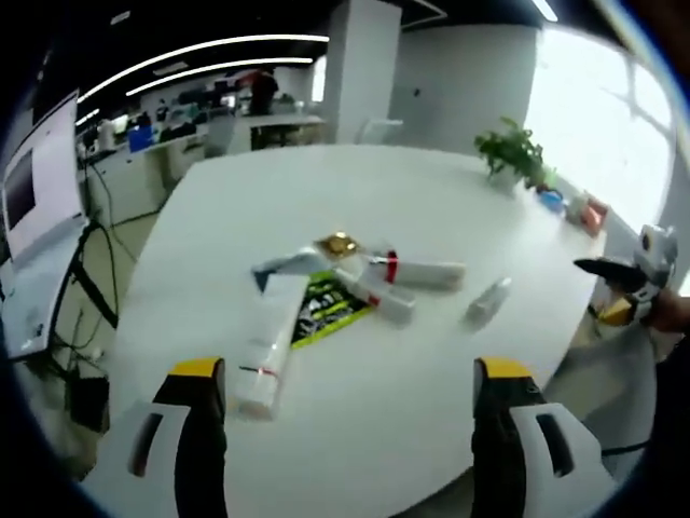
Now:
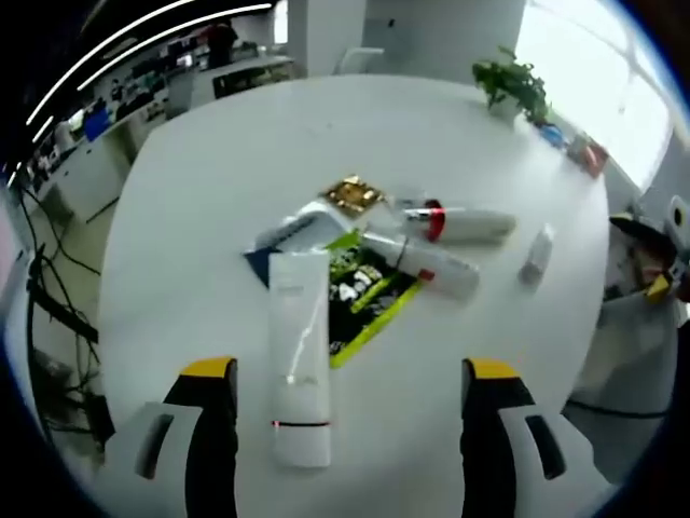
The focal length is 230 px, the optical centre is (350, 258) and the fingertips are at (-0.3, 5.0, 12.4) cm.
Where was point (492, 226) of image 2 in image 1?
[441, 273]
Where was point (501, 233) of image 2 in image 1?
[452, 280]
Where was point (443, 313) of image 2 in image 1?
[382, 331]
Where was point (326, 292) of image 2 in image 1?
[300, 305]
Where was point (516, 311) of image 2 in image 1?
[454, 339]
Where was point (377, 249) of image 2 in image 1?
[342, 280]
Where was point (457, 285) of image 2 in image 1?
[394, 311]
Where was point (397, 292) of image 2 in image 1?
[351, 312]
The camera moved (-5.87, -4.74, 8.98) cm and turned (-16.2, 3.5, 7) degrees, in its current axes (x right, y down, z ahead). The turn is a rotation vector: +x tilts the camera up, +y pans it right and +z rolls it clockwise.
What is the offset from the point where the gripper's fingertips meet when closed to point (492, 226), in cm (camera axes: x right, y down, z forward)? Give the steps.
In image 1: (441, 273)
Lens distortion: too large to triangulate
Depth ≈ 23.9 cm
Right of the camera ≈ 17.2 cm
Down from the camera ≈ -3.9 cm
From the fingertips = (right, down, depth) - fingertips = (17.2, -3.9, 23.9) - (-0.3, 5.0, 12.4) = (17.5, -8.9, 11.5) cm
Between the fingers? no
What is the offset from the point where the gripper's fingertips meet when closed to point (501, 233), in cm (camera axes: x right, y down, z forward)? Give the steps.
In image 1: (452, 280)
Lens distortion: too large to triangulate
Depth ≈ 24.8 cm
Right of the camera ≈ 19.5 cm
Down from the camera ≈ -3.1 cm
From the fingertips = (right, down, depth) - fingertips = (19.5, -3.1, 24.8) - (-0.3, 5.0, 12.4) = (19.8, -8.1, 12.4) cm
Between the fingers? no
